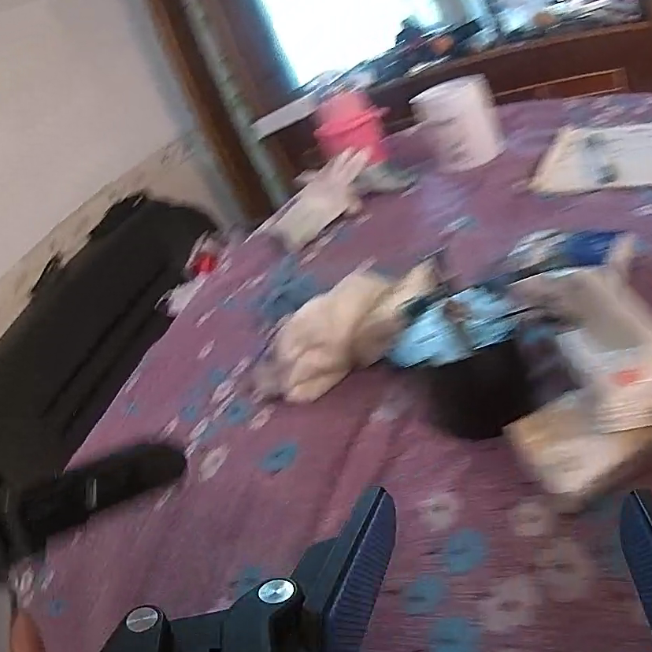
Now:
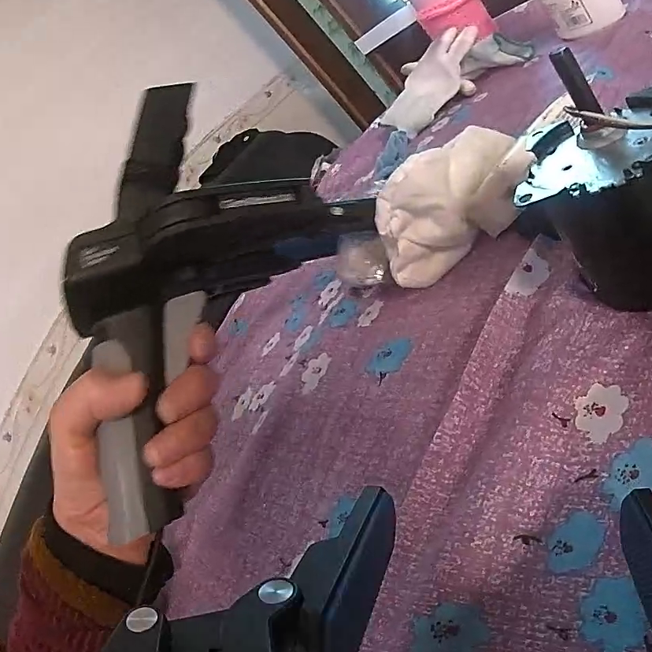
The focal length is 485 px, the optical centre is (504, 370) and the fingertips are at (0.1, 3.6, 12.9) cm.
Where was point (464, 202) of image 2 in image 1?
[345, 340]
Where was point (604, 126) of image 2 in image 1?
[454, 313]
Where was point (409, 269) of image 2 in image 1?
[298, 388]
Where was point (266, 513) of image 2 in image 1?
[179, 572]
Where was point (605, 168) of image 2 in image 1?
[453, 344]
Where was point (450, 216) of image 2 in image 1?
[334, 350]
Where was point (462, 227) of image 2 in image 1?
[342, 358]
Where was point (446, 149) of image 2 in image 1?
[334, 293]
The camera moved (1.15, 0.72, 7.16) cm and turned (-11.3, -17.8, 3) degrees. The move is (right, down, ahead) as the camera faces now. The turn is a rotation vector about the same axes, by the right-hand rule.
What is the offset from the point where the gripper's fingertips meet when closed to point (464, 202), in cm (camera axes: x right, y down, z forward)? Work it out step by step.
In image 1: (345, 340)
Lens distortion: too large to triangulate
Depth by eye ≈ 22.3 cm
Right of the camera ≈ -1.9 cm
Down from the camera ≈ -8.1 cm
From the fingertips = (right, down, depth) - fingertips = (-1.9, -8.1, 22.3) - (0.1, 3.6, 12.9) = (-2.0, -11.7, 9.4) cm
Would closing now pinch that exact spot? no
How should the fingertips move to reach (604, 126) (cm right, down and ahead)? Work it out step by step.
In image 1: (454, 313)
Lens distortion: too large to triangulate
Depth by eye ≈ 14.4 cm
Right of the camera ≈ 3.3 cm
Down from the camera ≈ -8.1 cm
From the fingertips = (right, down, depth) - fingertips = (3.3, -8.1, 14.4) - (0.1, 3.6, 12.9) = (3.2, -11.7, 1.5) cm
Would closing now pinch that exact spot? no
